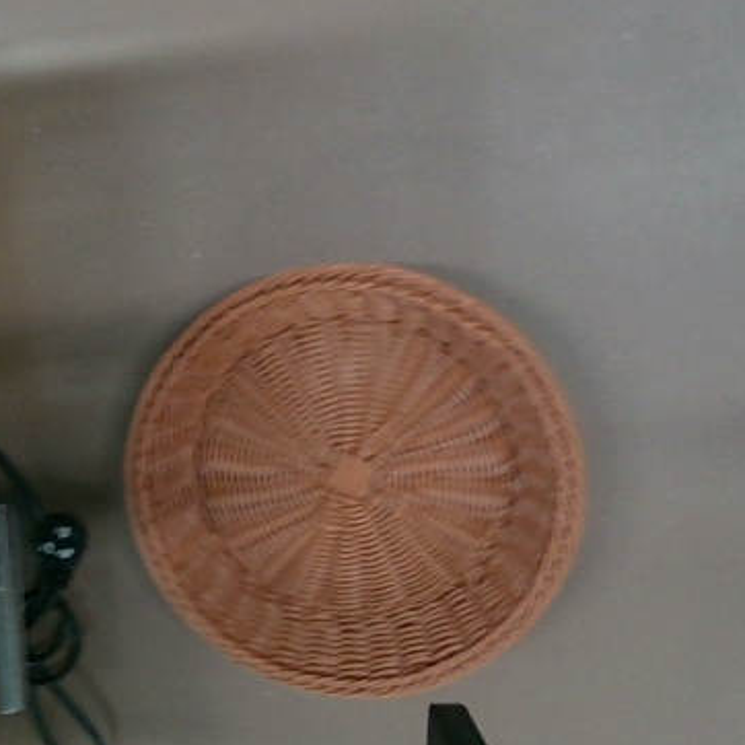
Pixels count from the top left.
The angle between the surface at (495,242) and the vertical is 90 deg.
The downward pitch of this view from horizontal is 78 deg.
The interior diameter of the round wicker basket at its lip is 27.1 cm.
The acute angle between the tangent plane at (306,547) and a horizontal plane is 1 deg.
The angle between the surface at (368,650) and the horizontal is 48 deg.
